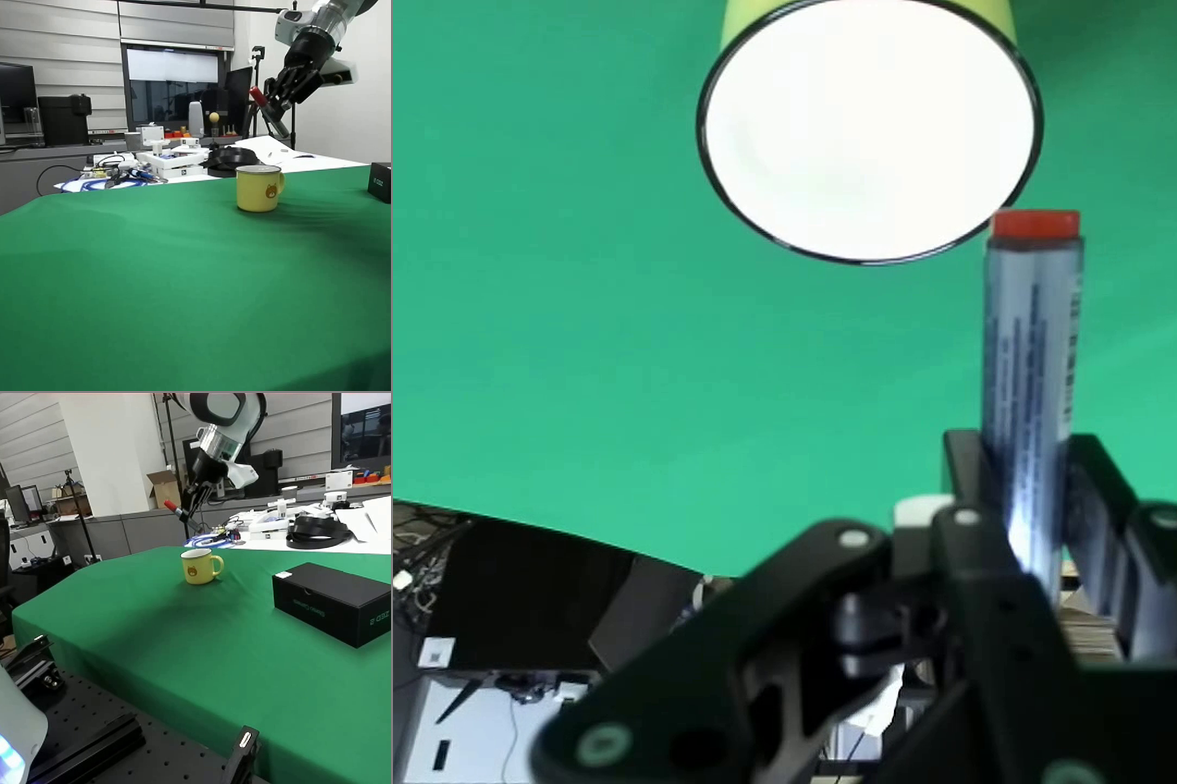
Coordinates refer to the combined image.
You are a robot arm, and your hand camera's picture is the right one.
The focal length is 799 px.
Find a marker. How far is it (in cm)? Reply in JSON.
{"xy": [1030, 359], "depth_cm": 14.9}
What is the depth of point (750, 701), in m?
0.093
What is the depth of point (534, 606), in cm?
216.2
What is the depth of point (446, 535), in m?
2.210
